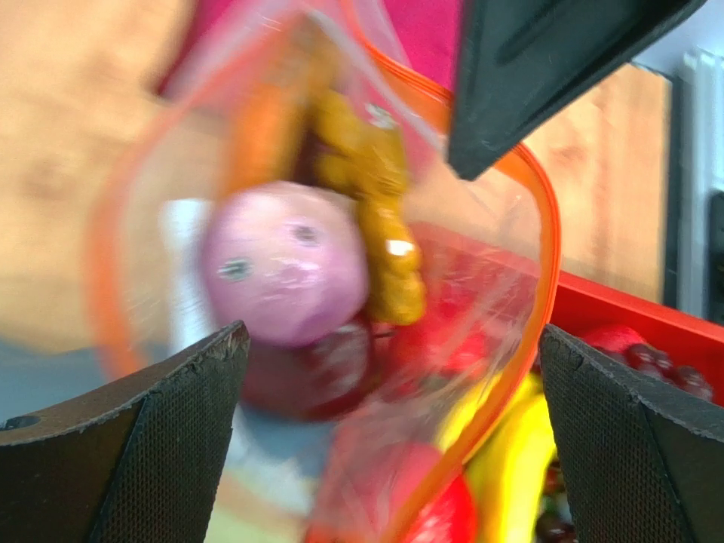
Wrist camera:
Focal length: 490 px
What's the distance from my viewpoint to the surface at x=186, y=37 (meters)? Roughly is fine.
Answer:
Approximately 0.47 m.
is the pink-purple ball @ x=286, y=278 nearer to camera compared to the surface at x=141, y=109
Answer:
Yes.
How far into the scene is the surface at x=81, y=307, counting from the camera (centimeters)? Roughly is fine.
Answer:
That's 39 cm.
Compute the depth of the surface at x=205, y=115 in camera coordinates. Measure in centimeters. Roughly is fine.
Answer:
Maybe 46 cm.
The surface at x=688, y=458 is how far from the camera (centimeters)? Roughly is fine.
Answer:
Looks like 7 cm.
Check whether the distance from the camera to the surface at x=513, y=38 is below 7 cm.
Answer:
No.
